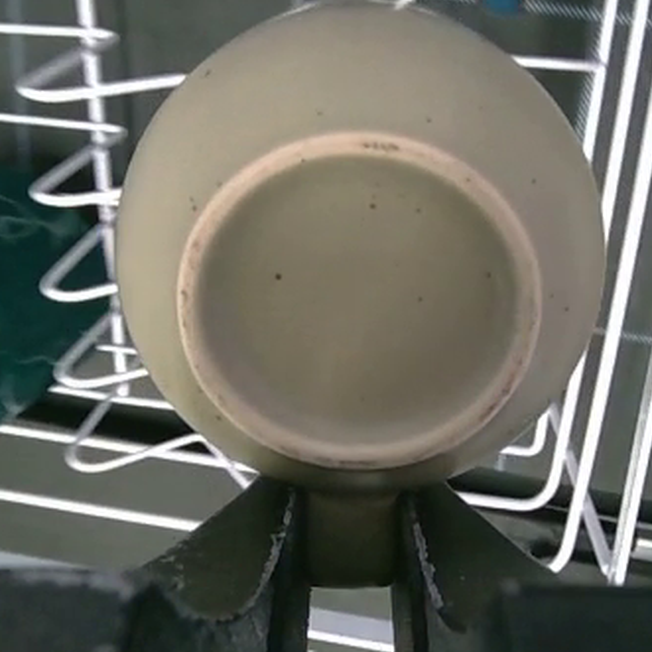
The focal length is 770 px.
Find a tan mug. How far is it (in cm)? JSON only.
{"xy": [361, 241], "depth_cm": 8.2}
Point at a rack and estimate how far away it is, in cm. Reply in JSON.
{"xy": [69, 79], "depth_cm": 29.5}
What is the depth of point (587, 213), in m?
0.090
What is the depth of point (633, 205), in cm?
26.3
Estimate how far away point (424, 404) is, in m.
0.089
